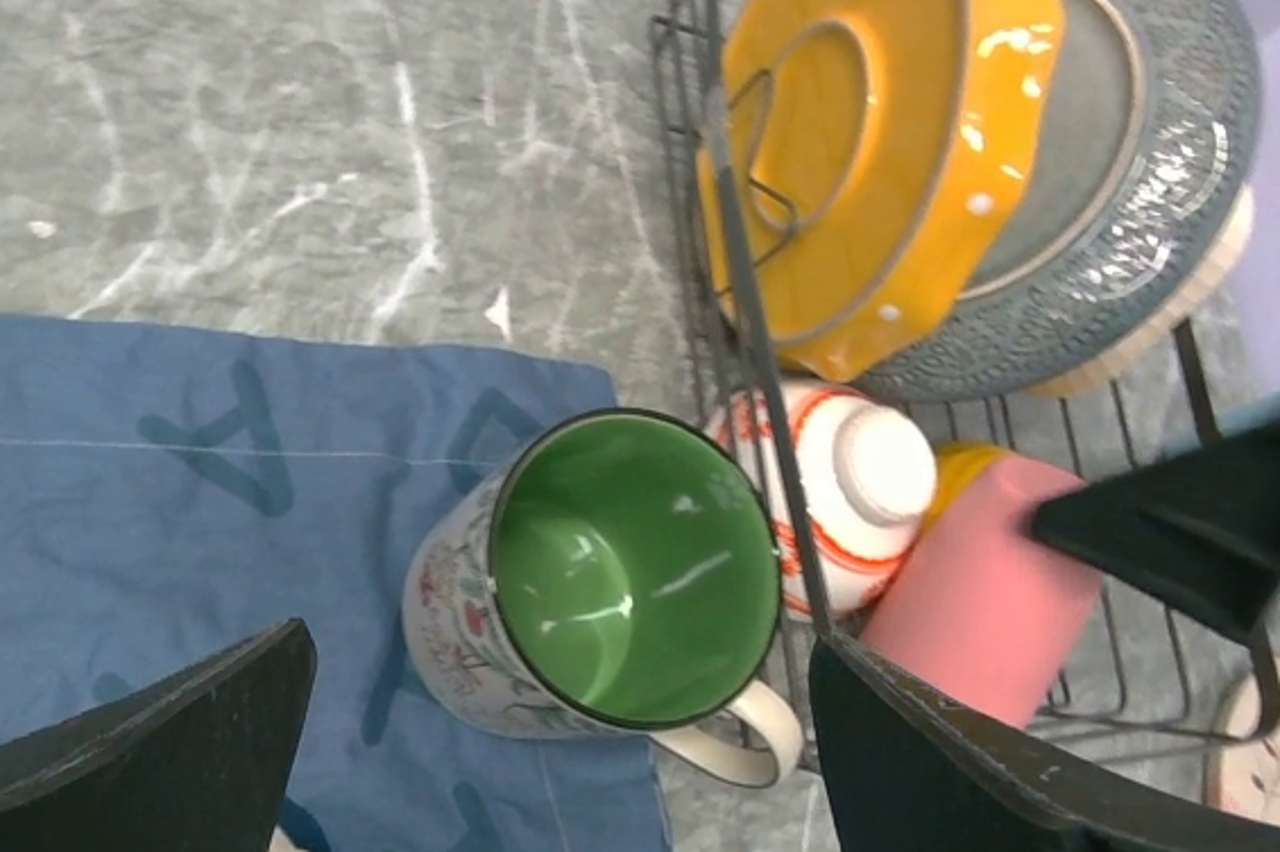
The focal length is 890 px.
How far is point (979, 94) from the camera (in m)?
0.279
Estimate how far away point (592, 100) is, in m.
0.445
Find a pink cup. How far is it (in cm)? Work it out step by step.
Location: (986, 610)
Edge pixels: (925, 536), (1082, 626)
Size in the image = √((1082 − 925)² + (626 − 536)²) = 181 px
Physical size ≈ 6.8 cm
Depth = focal length × physical size ÷ size in the image = 890 × 6.8 ÷ 181 = 33.4 cm
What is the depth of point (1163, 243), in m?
0.336
